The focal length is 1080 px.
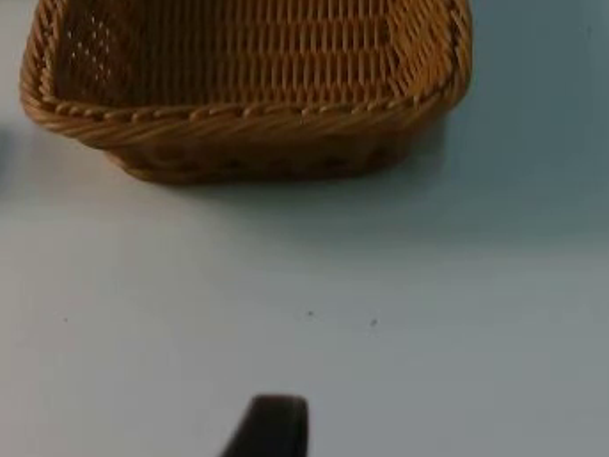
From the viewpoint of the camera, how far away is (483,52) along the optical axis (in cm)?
55.9

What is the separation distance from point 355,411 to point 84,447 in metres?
0.107

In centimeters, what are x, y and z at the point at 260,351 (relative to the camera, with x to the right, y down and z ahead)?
(-1.8, 5.1, 45.5)

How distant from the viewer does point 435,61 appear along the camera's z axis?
0.474 m

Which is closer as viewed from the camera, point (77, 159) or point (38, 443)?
point (38, 443)

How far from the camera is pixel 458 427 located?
42.6 cm

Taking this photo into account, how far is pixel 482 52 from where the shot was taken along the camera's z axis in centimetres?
55.9

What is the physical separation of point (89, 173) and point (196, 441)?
0.157 m

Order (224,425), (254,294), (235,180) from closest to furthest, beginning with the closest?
(224,425) → (254,294) → (235,180)

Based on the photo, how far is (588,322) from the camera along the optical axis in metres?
0.451

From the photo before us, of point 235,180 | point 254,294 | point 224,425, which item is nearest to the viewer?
point 224,425

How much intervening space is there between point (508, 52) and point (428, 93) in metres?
0.124

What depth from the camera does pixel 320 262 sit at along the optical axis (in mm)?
482

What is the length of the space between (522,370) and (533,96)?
0.521ft

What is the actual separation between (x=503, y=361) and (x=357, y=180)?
117mm

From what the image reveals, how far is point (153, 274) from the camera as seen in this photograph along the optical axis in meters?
0.484

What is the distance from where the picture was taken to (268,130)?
45.2 centimetres

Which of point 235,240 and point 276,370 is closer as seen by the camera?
point 276,370

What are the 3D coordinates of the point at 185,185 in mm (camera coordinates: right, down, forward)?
(-56, -20, 516)

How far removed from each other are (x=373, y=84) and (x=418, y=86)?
39 mm

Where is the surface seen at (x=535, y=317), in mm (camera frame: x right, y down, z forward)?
(97, 37, 455)

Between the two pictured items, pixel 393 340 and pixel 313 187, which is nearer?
pixel 393 340

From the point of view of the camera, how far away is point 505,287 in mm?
465
